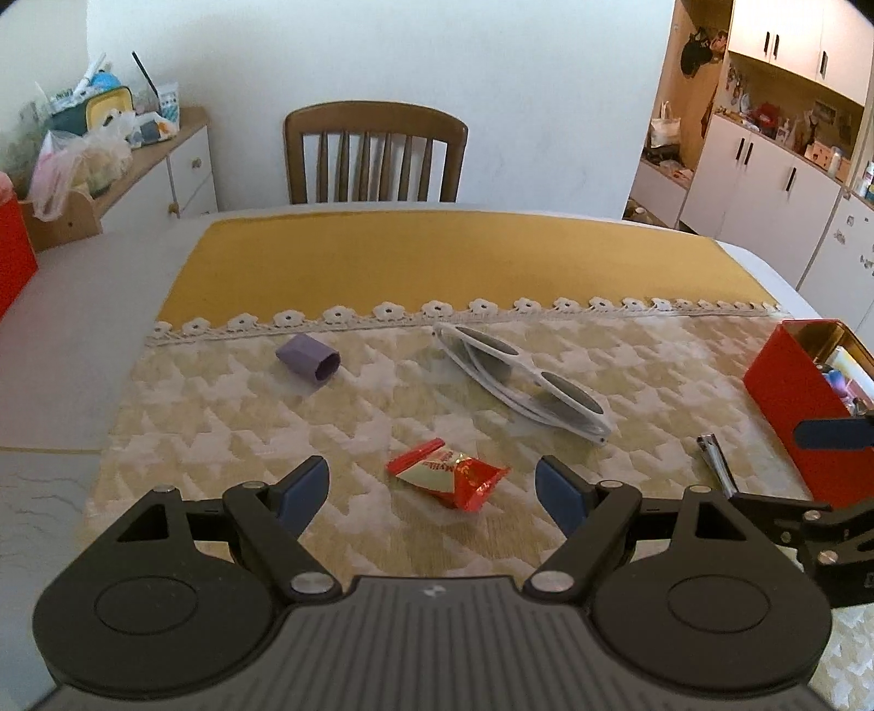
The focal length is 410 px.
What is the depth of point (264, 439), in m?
0.197
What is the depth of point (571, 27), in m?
0.764
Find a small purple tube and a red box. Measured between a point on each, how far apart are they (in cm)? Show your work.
Small purple tube: at (307, 356), depth ≈ 22.3 cm
Red box: at (784, 381), depth ≈ 22.3 cm
Difference across the image ≈ 33.7 cm
Depth difference = 22.3 - 22.3 = 0.0 cm
Straight-line distance = sqrt(difference across the image^2 + depth difference^2) = sqrt(33.7^2 + 0.0^2) = 33.7 cm
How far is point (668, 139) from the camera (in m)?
2.266
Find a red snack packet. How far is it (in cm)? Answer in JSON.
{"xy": [459, 479], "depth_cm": 16.9}
